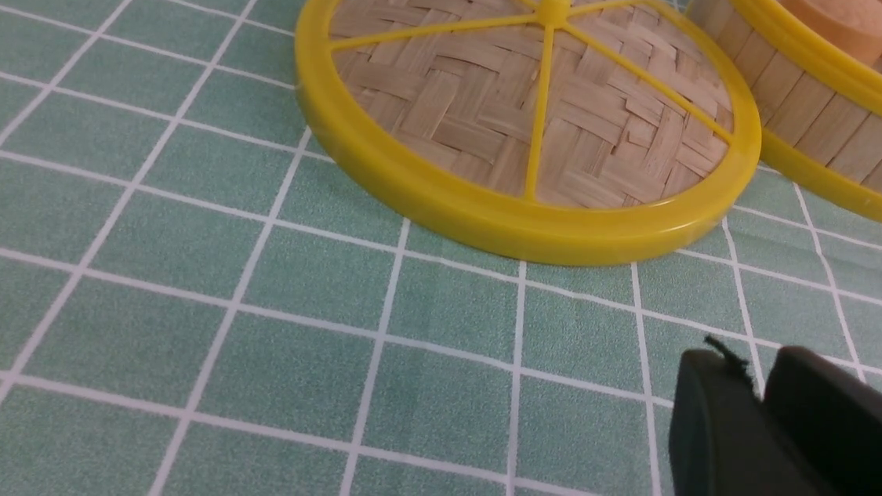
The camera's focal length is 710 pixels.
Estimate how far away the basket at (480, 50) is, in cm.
30.6
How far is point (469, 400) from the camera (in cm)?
22.3
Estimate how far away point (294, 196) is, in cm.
26.1
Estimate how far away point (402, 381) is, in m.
0.221
